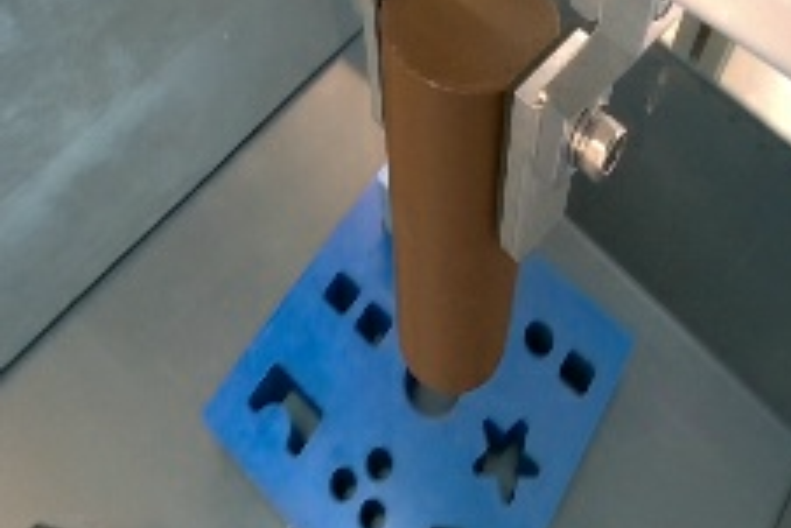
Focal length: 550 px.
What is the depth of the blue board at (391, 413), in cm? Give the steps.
Real size ≈ 23.0 cm
Edges: (264, 329), (549, 519)
Apparent size = √((549 - 264)² + (519 - 329)²) = 343 px
Distance from the camera = focal length × real size / apparent size = 550 × 23.0 / 343 = 36.9 cm
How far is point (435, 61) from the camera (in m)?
0.12
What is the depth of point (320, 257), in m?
0.44
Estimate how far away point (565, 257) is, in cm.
49.1
